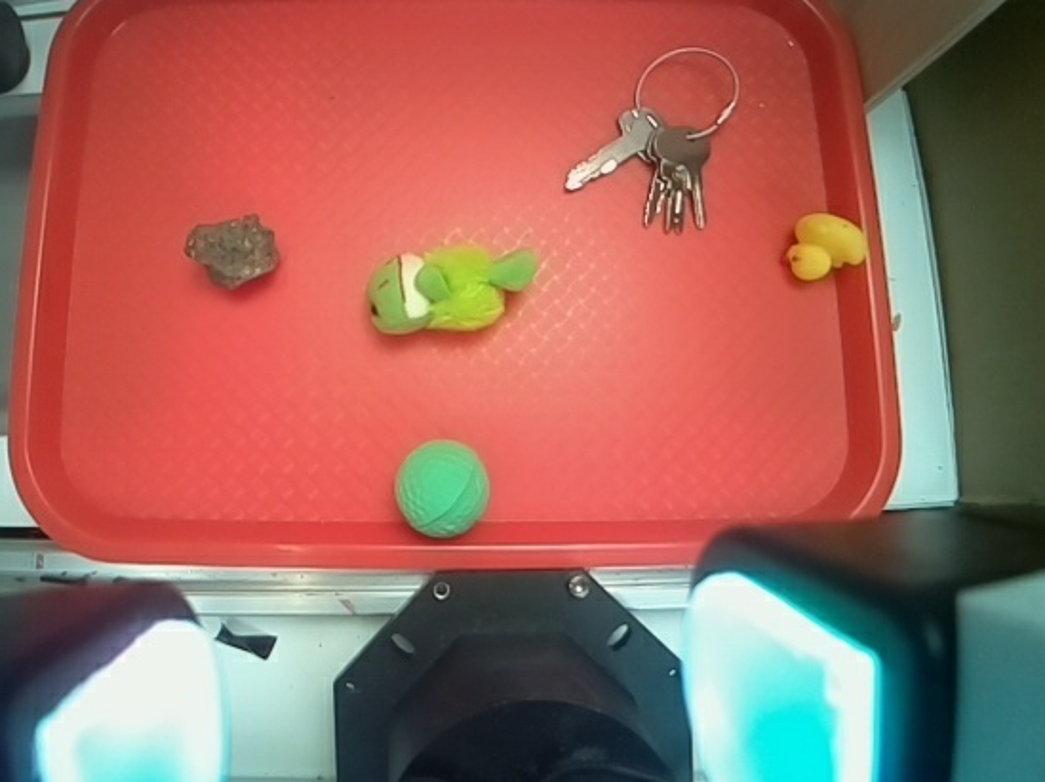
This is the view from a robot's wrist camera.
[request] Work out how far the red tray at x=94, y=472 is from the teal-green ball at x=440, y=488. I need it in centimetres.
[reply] ~16.1 cm
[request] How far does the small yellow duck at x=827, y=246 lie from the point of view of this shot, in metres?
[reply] ~0.296 m
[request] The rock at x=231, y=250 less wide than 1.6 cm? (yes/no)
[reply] No
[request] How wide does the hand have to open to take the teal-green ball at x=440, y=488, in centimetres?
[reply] ~3.9 cm
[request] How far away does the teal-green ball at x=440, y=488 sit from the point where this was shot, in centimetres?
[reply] ~25.7 cm
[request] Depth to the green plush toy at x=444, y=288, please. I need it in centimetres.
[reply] ~26.3 cm
